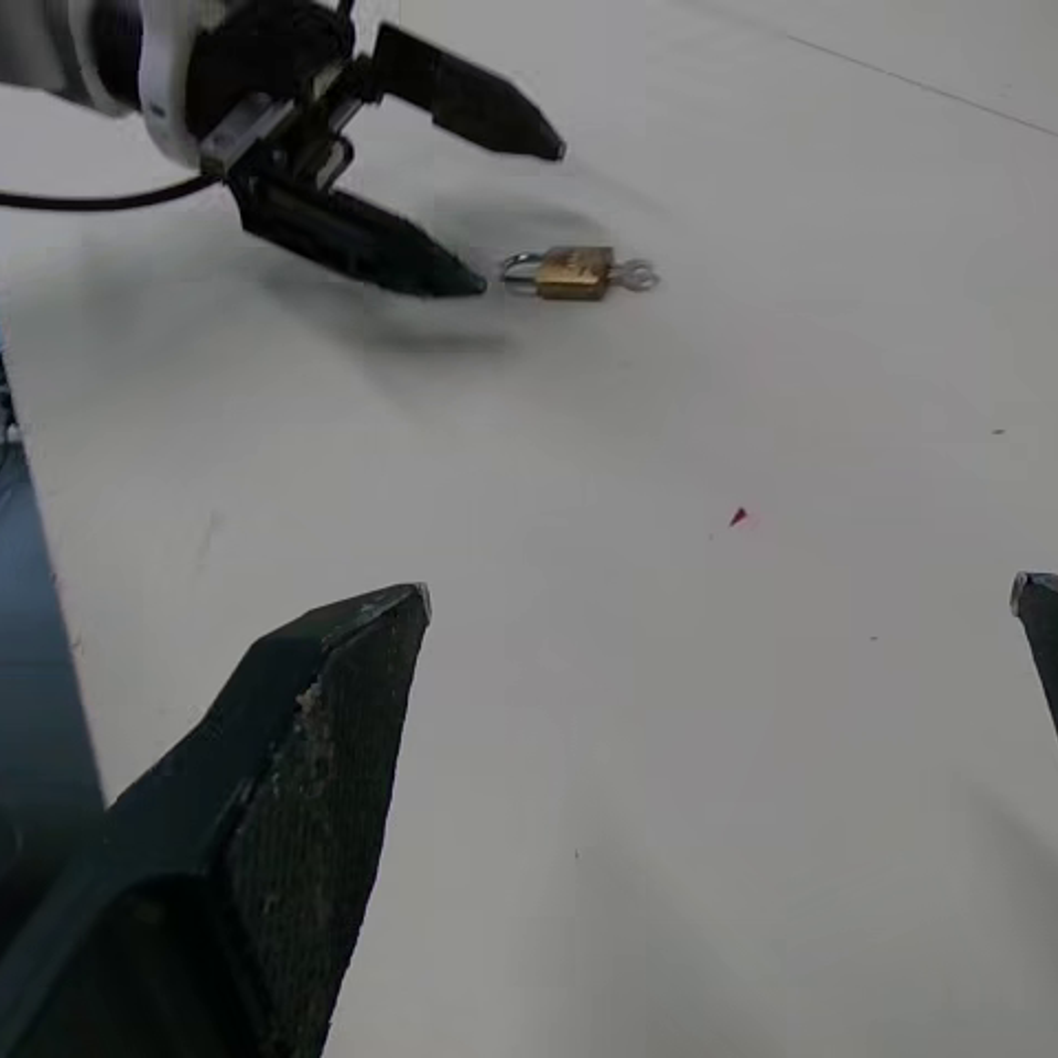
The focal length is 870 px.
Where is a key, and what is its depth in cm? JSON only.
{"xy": [569, 274], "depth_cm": 29.3}
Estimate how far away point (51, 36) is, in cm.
25.6
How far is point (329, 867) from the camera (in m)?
0.072
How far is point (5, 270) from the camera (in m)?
0.341
